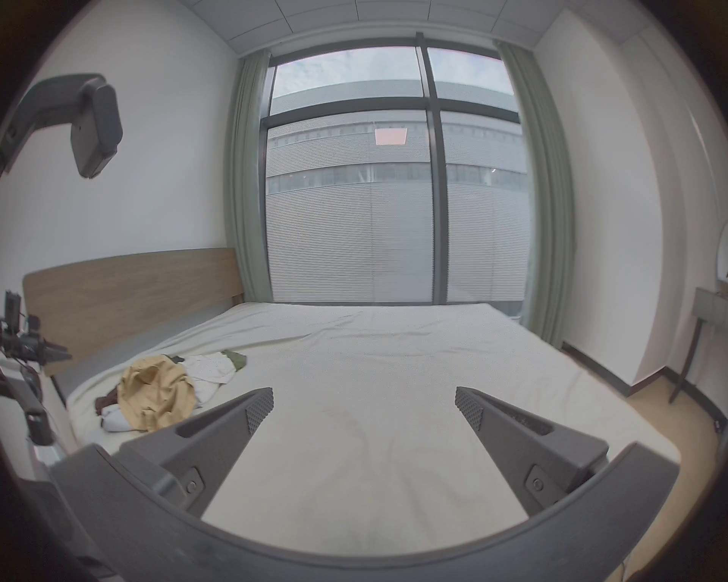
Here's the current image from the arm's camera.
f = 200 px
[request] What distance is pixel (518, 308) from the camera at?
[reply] 1329 mm, roughly.
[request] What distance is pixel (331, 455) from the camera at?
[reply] 330 mm, roughly.
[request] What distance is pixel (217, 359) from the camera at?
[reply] 624 mm, roughly.
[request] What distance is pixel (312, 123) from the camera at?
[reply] 1322 mm, roughly.
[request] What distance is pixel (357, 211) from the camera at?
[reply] 1448 mm, roughly.
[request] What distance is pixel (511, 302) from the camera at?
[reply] 1331 mm, roughly.
